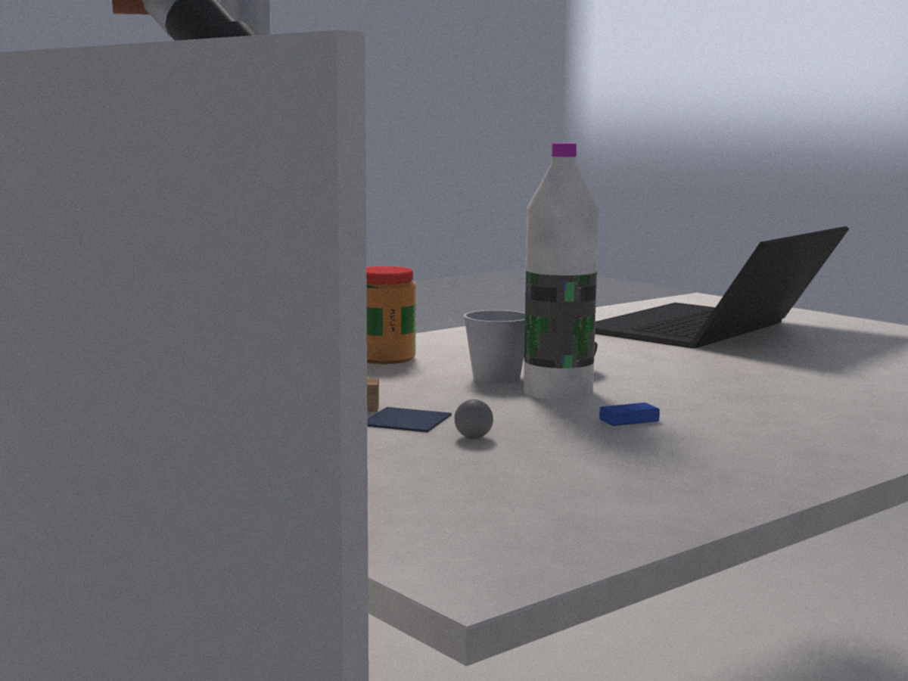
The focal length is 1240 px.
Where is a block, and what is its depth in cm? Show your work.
Position in the image: (629, 414)
Edges: (599, 417), (659, 411)
Apparent size = sqrt((659 - 599)^2 + (417 - 411)^2) = 60 px
Physical size: about 7.0 cm
Distance = focal length * physical size / apparent size = 1240 * 7.0 / 60 = 144.7 cm
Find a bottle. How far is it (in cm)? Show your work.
Position in the image: (561, 282)
Edges: (558, 400), (564, 143)
Apparent size = sqrt((564 - 558)^2 + (400 - 143)^2) = 257 px
Physical size: about 31.2 cm
Distance = focal length * physical size / apparent size = 1240 * 31.2 / 257 = 150.5 cm
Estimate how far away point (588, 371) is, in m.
1.531
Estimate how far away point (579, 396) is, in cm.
152.7
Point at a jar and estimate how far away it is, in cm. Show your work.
Position in the image: (390, 315)
Edges: (391, 266), (391, 363)
Apparent size = 363 - 266 = 97 px
Physical size: about 13.4 cm
Distance = focal length * physical size / apparent size = 1240 * 13.4 / 97 = 171.3 cm
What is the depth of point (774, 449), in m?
1.314
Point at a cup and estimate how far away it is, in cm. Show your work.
Position in the image: (495, 345)
Edges: (468, 346), (523, 346)
Apparent size = 523 - 468 = 55 px
Physical size: about 7.2 cm
Distance = focal length * physical size / apparent size = 1240 * 7.2 / 55 = 162.3 cm
